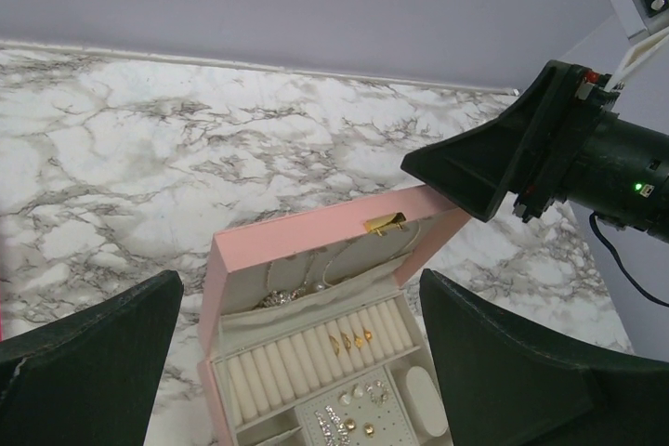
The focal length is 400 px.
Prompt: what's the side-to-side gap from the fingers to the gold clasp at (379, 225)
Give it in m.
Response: right 0.050m

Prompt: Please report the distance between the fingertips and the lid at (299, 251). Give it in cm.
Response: approx. 10.0cm

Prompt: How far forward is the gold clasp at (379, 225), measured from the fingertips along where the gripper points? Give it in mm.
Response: approx. 97mm

